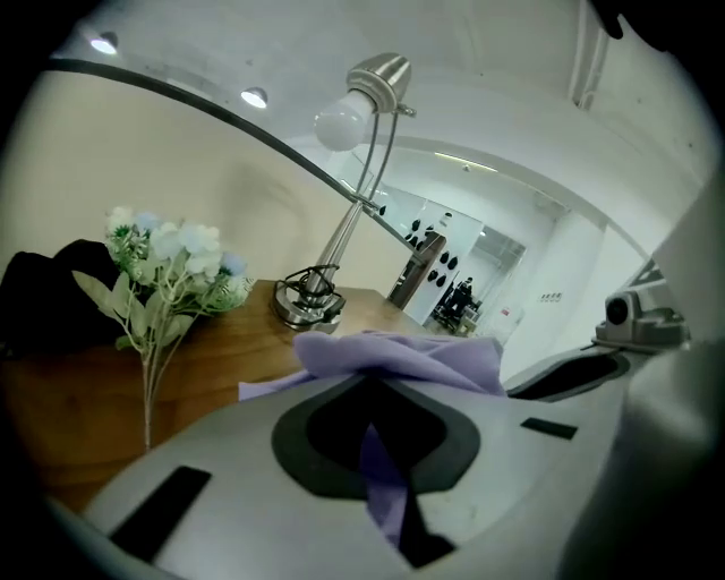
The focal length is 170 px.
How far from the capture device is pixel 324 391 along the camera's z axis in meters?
0.077

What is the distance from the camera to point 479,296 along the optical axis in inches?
144.43

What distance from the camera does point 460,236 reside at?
300.3 centimetres

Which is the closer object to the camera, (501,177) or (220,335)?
(220,335)

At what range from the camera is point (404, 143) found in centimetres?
164.5

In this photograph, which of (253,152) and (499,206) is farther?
(499,206)

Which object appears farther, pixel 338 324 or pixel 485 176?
pixel 485 176

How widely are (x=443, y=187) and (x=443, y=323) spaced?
132.04 inches

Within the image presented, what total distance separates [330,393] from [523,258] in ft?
12.161

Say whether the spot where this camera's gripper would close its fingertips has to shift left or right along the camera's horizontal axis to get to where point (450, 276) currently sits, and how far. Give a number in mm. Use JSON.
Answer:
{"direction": "right", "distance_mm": 1596}

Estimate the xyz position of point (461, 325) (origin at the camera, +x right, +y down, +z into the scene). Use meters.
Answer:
(2.468, 0.997, 4.066)

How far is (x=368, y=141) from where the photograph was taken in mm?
1967

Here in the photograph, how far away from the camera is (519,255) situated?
2762 millimetres

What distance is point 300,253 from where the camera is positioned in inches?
15.43

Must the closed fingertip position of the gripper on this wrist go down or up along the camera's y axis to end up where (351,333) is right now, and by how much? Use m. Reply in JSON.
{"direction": "down", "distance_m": 0.045}

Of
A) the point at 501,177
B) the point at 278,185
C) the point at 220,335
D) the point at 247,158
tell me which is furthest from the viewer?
the point at 501,177

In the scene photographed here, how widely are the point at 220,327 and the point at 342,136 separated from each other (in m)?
0.266

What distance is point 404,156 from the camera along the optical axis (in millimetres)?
3323

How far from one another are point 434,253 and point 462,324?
3482 mm

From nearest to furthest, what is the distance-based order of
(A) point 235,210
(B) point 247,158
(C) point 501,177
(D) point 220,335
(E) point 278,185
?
1. (D) point 220,335
2. (B) point 247,158
3. (A) point 235,210
4. (E) point 278,185
5. (C) point 501,177

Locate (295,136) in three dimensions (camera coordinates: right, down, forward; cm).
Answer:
(-162.1, -342.6, 295.2)

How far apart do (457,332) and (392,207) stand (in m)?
3.528

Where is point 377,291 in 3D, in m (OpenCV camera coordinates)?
(0.054, 0.021, 0.827)

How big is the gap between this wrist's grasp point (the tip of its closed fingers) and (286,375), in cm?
14.5

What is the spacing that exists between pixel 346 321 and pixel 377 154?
12.900 feet

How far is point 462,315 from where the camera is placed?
4.160 meters

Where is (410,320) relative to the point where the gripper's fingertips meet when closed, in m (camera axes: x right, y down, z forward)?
(0.167, 0.077, 0.552)
